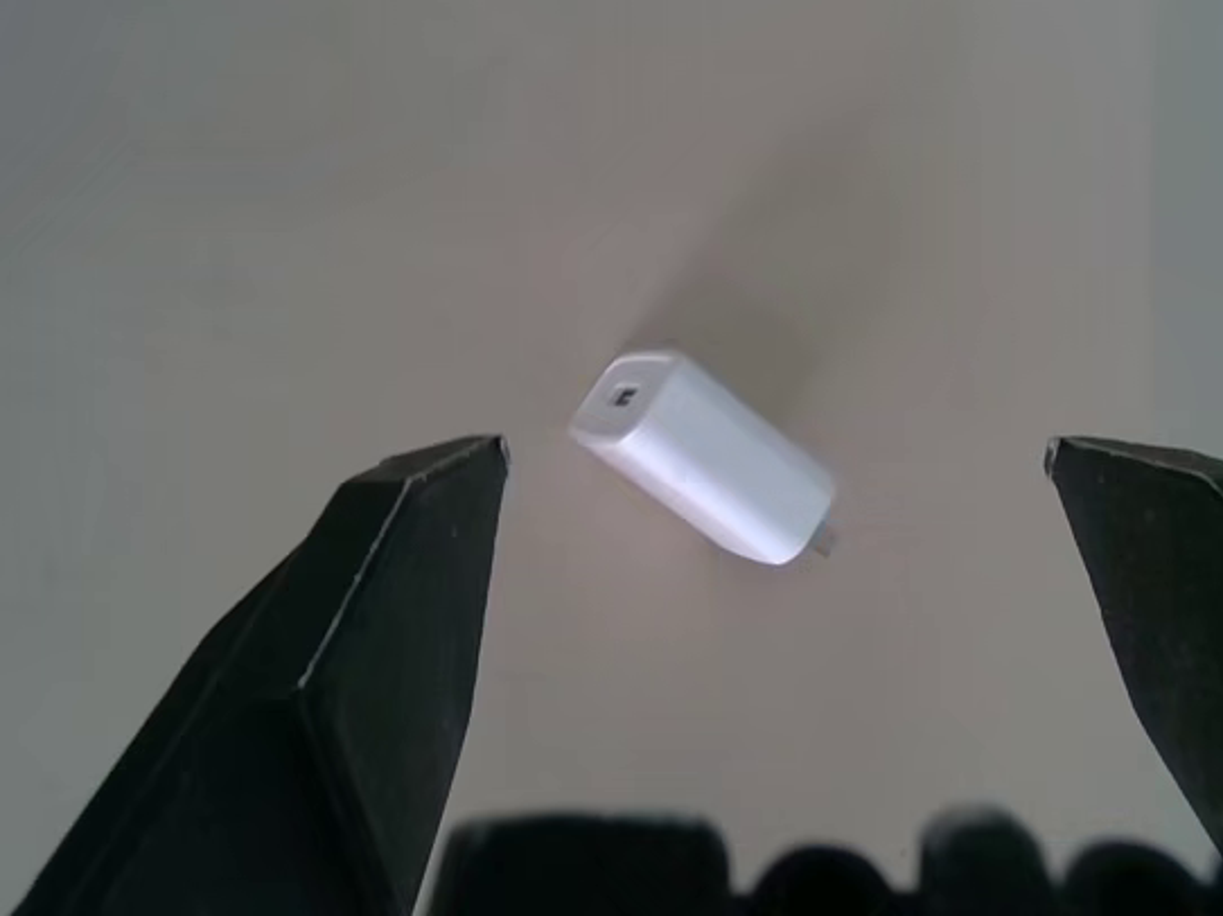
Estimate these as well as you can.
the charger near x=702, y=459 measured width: 3.2 centimetres
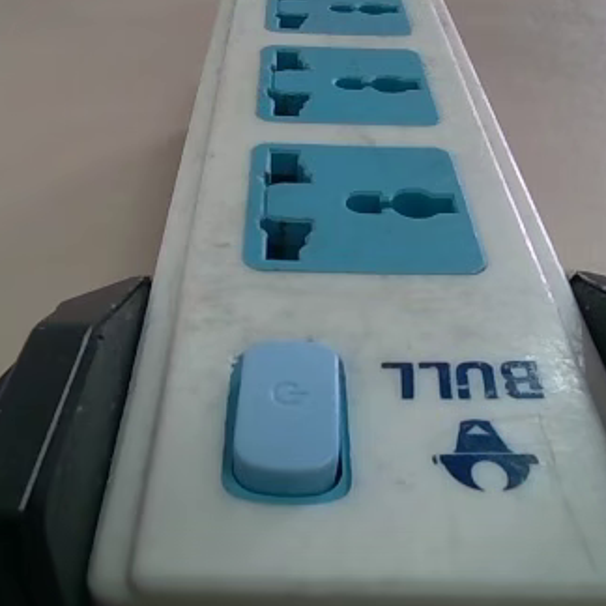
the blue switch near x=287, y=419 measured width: 1.2 centimetres
